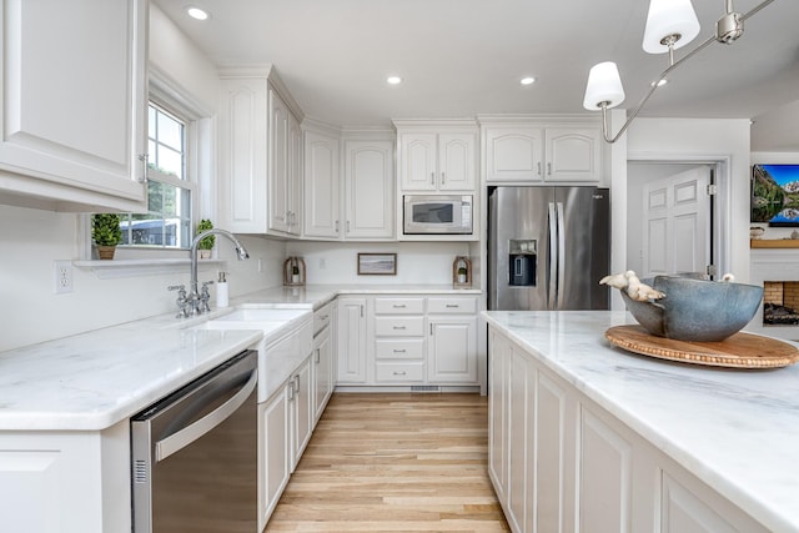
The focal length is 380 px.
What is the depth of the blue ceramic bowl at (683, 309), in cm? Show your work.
Edges: (620, 292), (759, 309)
Actual span: about 36.9 cm
Apparent span = sqrt((759 - 620)^2 + (309 - 292)^2) = 140 px
Distance from the camera = focal length * actual span / apparent span = 380 * 36.9 / 140 = 100.2 cm
